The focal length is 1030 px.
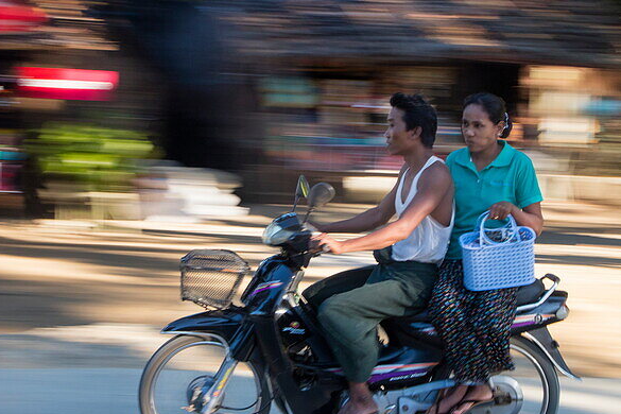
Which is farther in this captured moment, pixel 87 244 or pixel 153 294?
pixel 87 244

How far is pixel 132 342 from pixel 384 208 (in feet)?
9.33

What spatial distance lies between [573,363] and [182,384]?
129 inches

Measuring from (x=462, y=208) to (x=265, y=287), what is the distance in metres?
1.02

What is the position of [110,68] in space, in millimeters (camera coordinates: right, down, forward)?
(-2878, -1997, 14678)

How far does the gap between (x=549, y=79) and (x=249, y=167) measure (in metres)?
7.03

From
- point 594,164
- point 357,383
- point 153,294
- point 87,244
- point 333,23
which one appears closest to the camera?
point 357,383

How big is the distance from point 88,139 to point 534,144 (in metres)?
8.25

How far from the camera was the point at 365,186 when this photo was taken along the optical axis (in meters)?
16.3

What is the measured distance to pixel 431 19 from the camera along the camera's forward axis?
52.7 ft

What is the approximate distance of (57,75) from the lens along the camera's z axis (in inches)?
512

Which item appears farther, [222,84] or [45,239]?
[222,84]

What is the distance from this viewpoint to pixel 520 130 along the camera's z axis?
1745cm

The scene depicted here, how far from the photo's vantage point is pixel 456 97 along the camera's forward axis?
18.1 m

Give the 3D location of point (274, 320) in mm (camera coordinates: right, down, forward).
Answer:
(-165, 514, 4683)

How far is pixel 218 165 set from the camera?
58.3ft

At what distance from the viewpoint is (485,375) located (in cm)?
479

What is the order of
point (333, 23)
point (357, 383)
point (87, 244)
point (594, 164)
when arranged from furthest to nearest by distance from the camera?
point (594, 164) > point (333, 23) > point (87, 244) > point (357, 383)

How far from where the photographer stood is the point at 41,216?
12977 mm

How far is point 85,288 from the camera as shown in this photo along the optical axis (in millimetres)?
8995

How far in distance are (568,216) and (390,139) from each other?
11172 mm

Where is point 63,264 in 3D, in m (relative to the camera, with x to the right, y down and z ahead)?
(-2.44, 0.57, 10.08)
